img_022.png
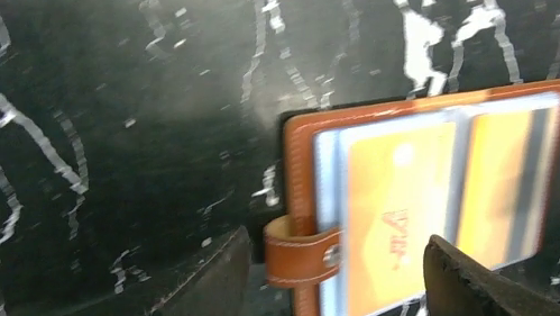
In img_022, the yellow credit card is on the right.
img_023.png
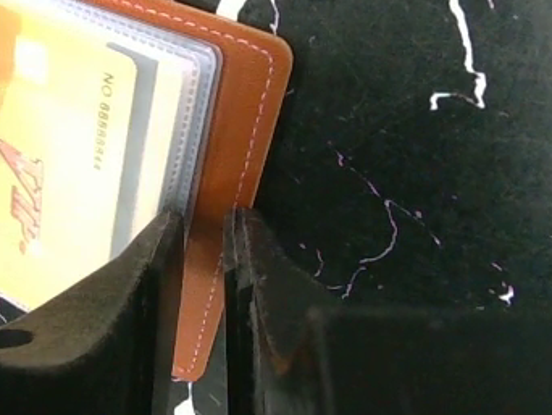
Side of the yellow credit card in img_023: left.
